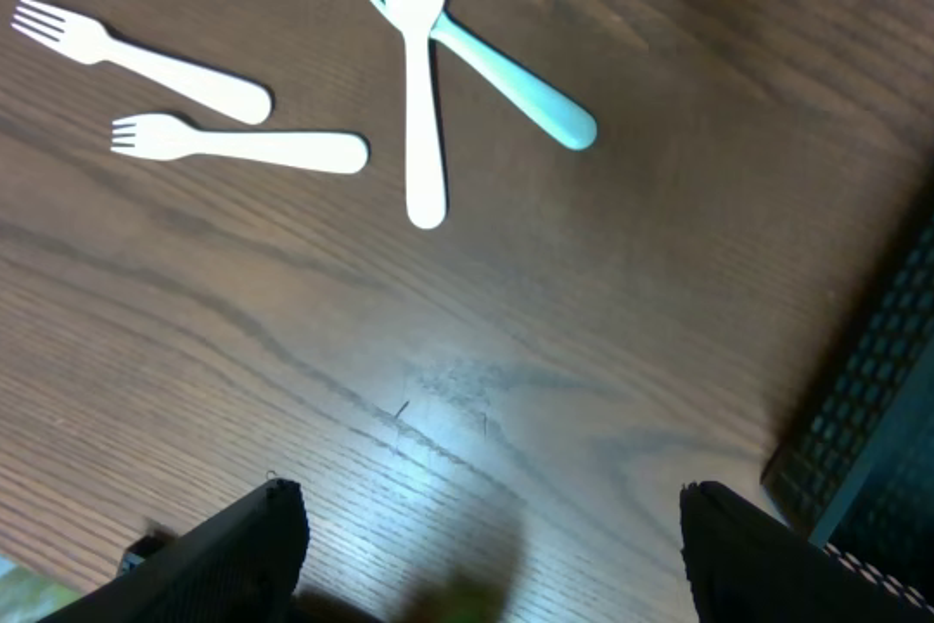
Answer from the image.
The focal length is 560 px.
fingertips to the white utensil at pixel (154, 137) ... left: 20.0 cm; up: 1.9 cm; forward: 27.7 cm
fingertips to the white handle at pixel (223, 92) ... left: 15.5 cm; up: 4.4 cm; forward: 28.3 cm
